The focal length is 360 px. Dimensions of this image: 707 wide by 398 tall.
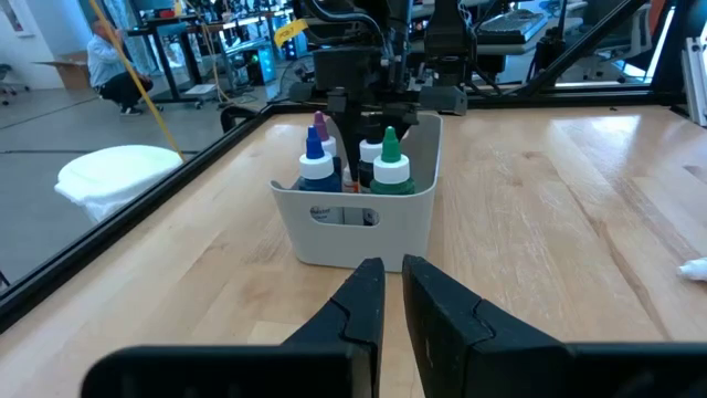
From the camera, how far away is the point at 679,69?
22.89 inches

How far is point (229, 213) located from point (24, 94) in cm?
723.6

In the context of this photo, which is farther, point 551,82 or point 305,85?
point 551,82

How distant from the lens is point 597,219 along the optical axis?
351mm

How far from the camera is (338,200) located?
0.881ft

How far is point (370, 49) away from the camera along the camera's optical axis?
0.284 meters

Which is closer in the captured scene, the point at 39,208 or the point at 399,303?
the point at 399,303

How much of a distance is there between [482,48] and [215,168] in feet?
2.359

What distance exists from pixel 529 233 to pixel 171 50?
4.502 metres

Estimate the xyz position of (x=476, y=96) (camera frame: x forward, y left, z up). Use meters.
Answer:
(0.688, -0.232, 0.205)

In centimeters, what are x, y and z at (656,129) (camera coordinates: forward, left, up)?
(52.3, -44.3, 10.8)

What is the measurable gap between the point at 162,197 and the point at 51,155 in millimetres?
3557

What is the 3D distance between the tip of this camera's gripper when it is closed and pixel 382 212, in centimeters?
16.0

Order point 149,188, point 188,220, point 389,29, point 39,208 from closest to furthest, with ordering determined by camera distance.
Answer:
point 389,29
point 188,220
point 149,188
point 39,208

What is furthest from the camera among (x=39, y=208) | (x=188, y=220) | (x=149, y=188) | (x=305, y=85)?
(x=39, y=208)

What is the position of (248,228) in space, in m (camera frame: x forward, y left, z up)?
(0.394, 0.119, -0.028)

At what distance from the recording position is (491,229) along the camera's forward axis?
35.2cm

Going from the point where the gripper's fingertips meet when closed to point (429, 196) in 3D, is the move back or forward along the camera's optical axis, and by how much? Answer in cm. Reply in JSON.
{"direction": "forward", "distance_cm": 15.7}

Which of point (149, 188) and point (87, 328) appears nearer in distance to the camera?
point (87, 328)

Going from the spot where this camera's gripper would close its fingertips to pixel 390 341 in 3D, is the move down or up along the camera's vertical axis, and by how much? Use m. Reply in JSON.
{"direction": "down", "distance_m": 0.078}

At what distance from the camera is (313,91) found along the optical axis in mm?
359

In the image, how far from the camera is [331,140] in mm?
312

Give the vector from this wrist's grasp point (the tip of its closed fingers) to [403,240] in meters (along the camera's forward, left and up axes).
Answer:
(0.175, -0.027, -0.011)

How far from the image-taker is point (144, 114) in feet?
12.640

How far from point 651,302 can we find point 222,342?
0.315 m

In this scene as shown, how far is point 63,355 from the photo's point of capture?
26.5cm

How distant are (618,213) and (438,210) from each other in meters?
0.176
